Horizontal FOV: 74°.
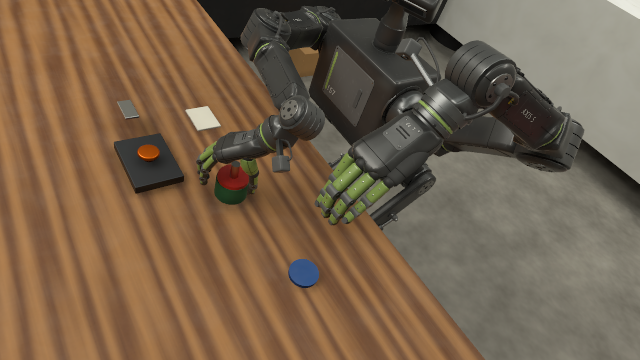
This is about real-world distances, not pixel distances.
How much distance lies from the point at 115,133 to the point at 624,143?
305.0cm

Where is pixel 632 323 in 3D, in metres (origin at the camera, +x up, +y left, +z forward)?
(-0.726, -1.581, 2.160)

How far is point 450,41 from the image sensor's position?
3822mm

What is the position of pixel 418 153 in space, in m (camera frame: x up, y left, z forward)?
(0.032, -0.120, 0.520)

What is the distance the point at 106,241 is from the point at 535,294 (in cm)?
203.3

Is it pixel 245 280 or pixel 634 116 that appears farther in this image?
pixel 634 116

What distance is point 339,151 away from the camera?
246.0cm

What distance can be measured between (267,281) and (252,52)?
45.4cm

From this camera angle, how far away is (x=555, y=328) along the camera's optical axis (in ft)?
6.578

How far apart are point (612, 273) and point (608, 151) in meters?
0.917

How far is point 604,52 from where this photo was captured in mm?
2744

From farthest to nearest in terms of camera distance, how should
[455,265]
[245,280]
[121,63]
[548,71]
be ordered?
[548,71], [455,265], [121,63], [245,280]

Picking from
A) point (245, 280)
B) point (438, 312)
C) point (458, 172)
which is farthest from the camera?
point (458, 172)

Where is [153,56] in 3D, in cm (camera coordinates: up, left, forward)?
(34.2, 46.1, 118.2)

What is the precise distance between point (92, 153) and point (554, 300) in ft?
7.065

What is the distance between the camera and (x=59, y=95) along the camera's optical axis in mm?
986

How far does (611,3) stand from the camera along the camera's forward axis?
2.649 meters

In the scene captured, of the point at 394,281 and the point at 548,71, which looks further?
the point at 548,71

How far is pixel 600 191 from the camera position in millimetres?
2919

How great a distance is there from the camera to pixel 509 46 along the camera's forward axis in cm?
323.3

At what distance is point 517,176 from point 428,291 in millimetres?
2175

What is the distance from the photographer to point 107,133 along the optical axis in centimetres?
94.6

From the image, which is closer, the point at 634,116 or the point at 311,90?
the point at 311,90
